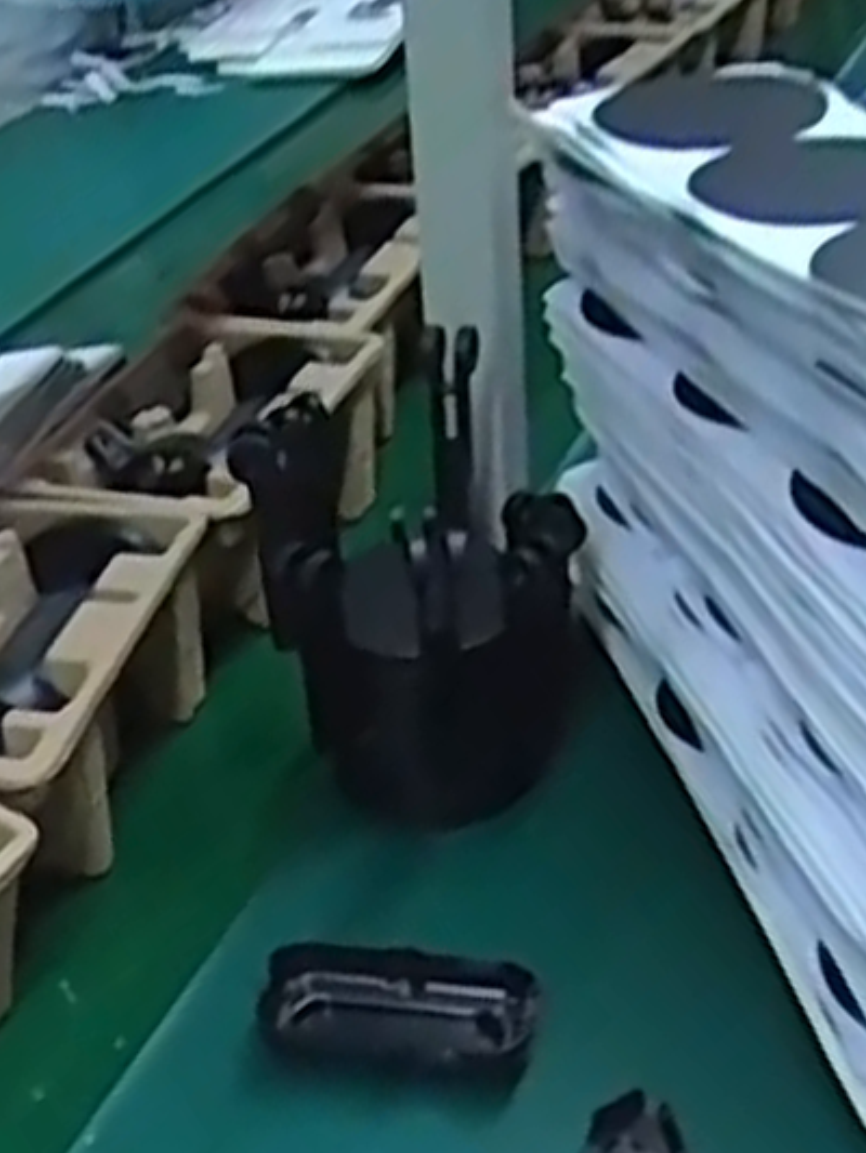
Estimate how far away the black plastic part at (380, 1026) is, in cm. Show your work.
Edges: (261, 993), (536, 1031)
Physical size ≈ 11.3 cm
Size in the image = √((536 - 261)² + (1031 - 993)²) = 278 px
Focal length ≈ 1680 px
Distance = focal length × physical size / size in the image = 1680 × 11.3 / 278 = 68.3 cm
